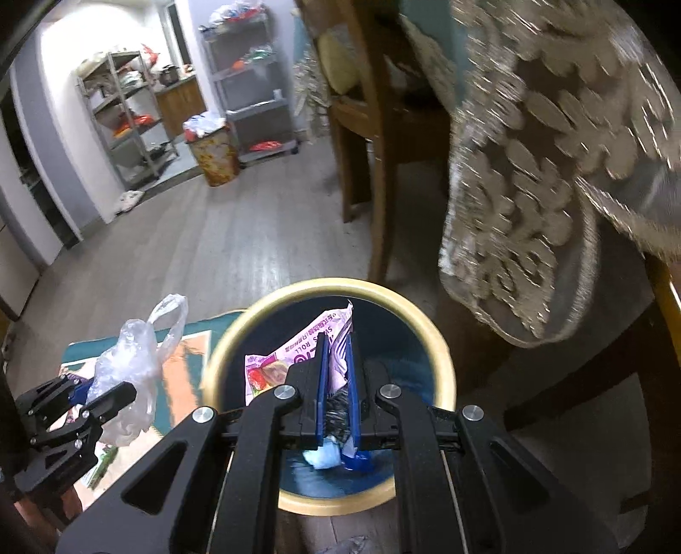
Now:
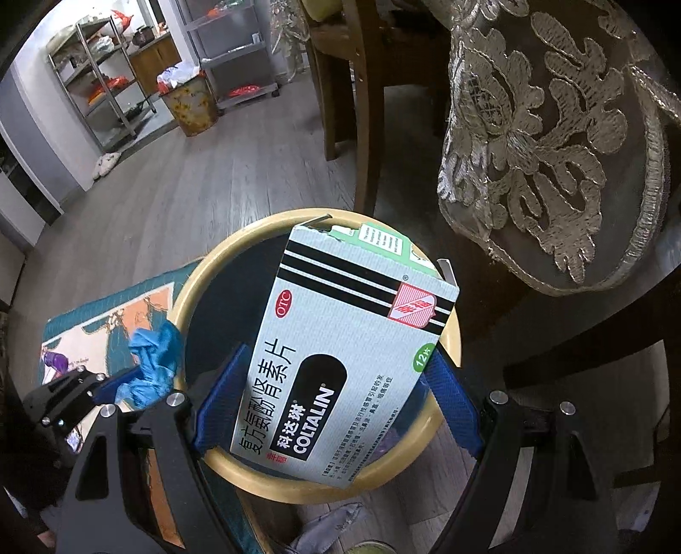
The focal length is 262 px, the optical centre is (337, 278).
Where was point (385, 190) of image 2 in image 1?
[397, 253]
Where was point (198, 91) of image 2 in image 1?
[222, 143]
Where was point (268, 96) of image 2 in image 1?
[288, 152]
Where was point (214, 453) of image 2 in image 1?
hidden
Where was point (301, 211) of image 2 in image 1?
[327, 280]
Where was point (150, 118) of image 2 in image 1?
[173, 161]
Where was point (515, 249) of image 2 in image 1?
[495, 314]
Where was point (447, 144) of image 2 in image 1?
[448, 229]
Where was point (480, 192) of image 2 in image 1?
[469, 270]
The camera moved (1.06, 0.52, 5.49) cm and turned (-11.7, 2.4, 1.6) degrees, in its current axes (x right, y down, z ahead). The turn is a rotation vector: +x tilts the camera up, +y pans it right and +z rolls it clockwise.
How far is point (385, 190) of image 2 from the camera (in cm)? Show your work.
Same point in image 1: (397, 253)
Lens distortion: small
Without the rotation = (397, 253) rotated by (11.7, -2.4, -1.6) degrees = (386, 196)
Shift in y = 196 − 190 = 6 px, too small to triangulate
Depth ≈ 61.7 cm
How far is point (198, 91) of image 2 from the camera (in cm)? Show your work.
Same point in image 1: (222, 143)
Lens distortion: too large to triangulate
Depth ≈ 83.5 cm
